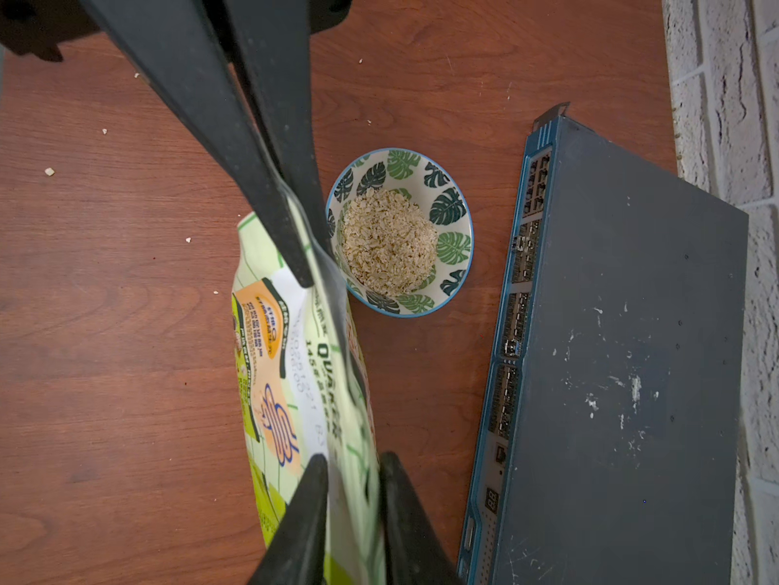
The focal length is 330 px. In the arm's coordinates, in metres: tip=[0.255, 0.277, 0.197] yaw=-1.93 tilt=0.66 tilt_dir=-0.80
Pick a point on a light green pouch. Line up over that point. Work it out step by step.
Light green pouch: pixel (290, 385)
Going straight down, the gripper lands at: (359, 474)
Gap right in the image ≈ -0.018 m
Gap up in the image ≈ 0.020 m
Image right, in the arm's axes = (cos(yaw), sin(yaw)) = (cos(-1.93), sin(-1.93)) = (-0.352, -0.936)
Image up, in the arm's axes = (-sin(yaw), cos(yaw)) = (0.936, -0.352)
Move = gap right · image right + gap up · image up = -0.018 · (-0.352, -0.936) + 0.020 · (0.936, -0.352) = (0.025, 0.010) m
Goal = tip + move = (0.255, 0.277) + (0.025, 0.010) = (0.280, 0.287) m
Distance to move = √(0.025² + 0.010²) = 0.027 m
Lined up before the move (within 0.02 m)? 0.027 ≥ 0.02, so no
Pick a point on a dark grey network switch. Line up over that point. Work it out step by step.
Dark grey network switch: pixel (624, 355)
Going straight down, the gripper lands at: (359, 474)
Gap right in the image ≈ 0.323 m
Gap up in the image ≈ 0.019 m
Image right, in the arm's axes = (cos(yaw), sin(yaw)) = (cos(-1.93), sin(-1.93)) = (-0.352, -0.936)
Image up, in the arm's axes = (-sin(yaw), cos(yaw)) = (0.936, -0.352)
Move = gap right · image right + gap up · image up = 0.323 · (-0.352, -0.936) + 0.019 · (0.936, -0.352) = (-0.096, -0.309) m
Goal = tip + move = (0.255, 0.277) + (-0.096, -0.309) = (0.159, -0.032) m
Distance to move = √((-0.096)² + (-0.309)²) = 0.324 m
Lined up before the move (within 0.02 m)? 0.324 ≥ 0.02, so no
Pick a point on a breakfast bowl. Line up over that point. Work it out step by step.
Breakfast bowl: pixel (450, 204)
Going straight down, the gripper lands at: (359, 474)
Gap right in the image ≈ 0.122 m
Gap up in the image ≈ 0.138 m
Image right, in the arm's axes = (cos(yaw), sin(yaw)) = (cos(-1.93), sin(-1.93)) = (-0.352, -0.936)
Image up, in the arm's axes = (-sin(yaw), cos(yaw)) = (0.936, -0.352)
Move = gap right · image right + gap up · image up = 0.122 · (-0.352, -0.936) + 0.138 · (0.936, -0.352) = (0.086, -0.163) m
Goal = tip + move = (0.255, 0.277) + (0.086, -0.163) = (0.341, 0.114) m
Distance to move = √(0.086² + (-0.163)²) = 0.184 m
Lined up before the move (within 0.02 m)? 0.184 ≥ 0.02, so no
